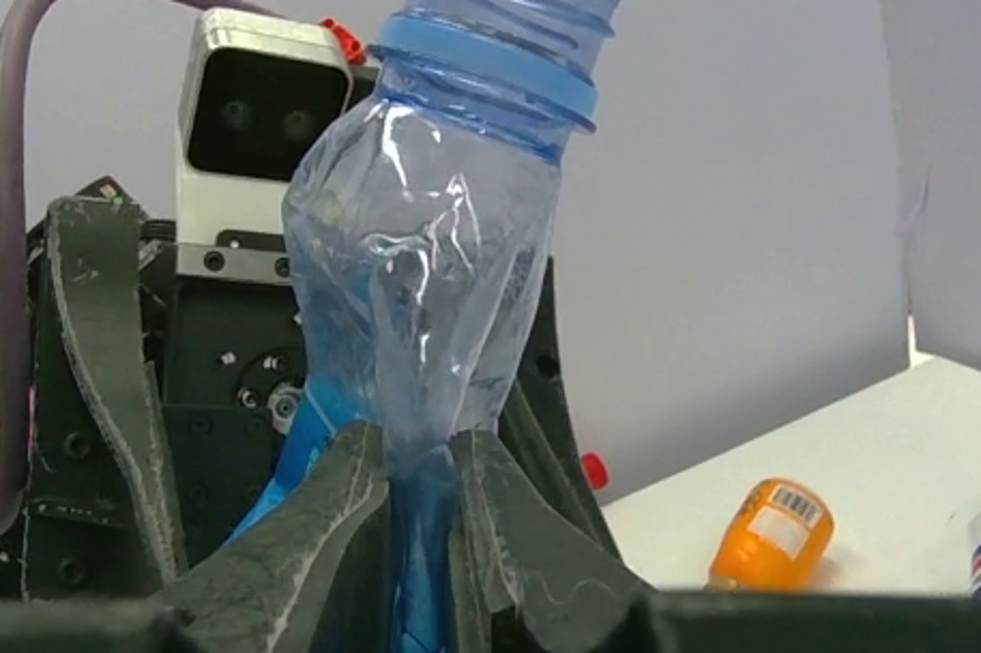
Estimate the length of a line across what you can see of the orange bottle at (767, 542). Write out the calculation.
Real size ~ 6.1 cm
Edges: (731, 524), (816, 566)
Size in pixels = sqrt((816 - 731)**2 + (566 - 524)**2) = 95 px
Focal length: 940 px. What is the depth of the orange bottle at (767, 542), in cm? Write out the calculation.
Depth = focal length * real size / size in pixels = 940 * 6.1 / 95 = 60.4 cm
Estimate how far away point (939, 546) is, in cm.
65.9
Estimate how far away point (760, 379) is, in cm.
88.7
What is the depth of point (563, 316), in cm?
79.6
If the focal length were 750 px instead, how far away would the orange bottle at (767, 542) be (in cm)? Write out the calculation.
Depth = focal length * real size / size in pixels = 750 * 6.1 / 95 = 48.2 cm
